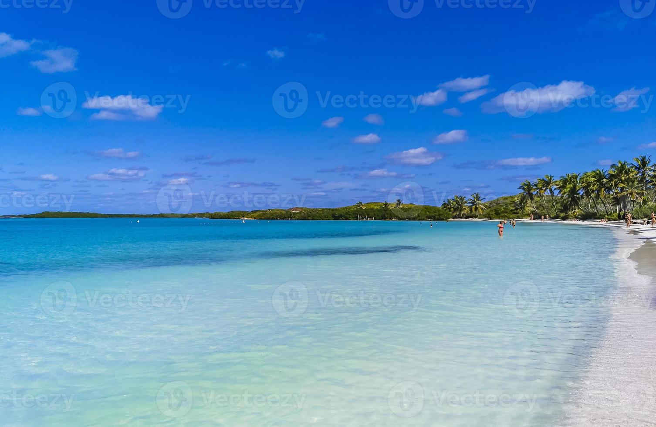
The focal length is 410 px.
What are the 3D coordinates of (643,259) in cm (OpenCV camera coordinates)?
(1694, 249, 2216)

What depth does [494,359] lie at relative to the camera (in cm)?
768

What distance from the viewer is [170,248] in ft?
137

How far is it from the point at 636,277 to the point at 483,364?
1321 cm

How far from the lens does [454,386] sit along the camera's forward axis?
6508 mm

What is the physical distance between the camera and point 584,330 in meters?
9.32

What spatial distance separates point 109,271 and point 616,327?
77.0 feet

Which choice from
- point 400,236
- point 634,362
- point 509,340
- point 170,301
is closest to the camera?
point 634,362

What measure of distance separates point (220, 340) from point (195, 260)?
20670mm

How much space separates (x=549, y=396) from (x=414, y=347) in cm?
300

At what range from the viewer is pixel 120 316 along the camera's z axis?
12.1 metres

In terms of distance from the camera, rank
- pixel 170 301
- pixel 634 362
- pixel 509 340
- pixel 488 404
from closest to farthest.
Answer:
pixel 488 404
pixel 634 362
pixel 509 340
pixel 170 301

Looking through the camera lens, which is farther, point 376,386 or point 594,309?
point 594,309

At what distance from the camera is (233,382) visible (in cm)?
705

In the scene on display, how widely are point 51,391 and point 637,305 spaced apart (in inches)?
554

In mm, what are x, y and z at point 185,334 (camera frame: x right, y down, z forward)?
(-3467, 2948, 10031)

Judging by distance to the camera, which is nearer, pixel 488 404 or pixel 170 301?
pixel 488 404

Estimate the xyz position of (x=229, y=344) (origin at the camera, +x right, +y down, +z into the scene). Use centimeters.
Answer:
(-218, 292, 918)

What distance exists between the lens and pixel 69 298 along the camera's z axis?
49.8 feet

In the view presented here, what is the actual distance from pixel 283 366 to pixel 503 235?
55585mm

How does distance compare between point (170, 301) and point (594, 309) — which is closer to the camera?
point (594, 309)

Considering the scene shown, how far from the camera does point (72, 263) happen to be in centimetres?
2758

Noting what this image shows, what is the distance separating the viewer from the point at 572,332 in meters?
9.27
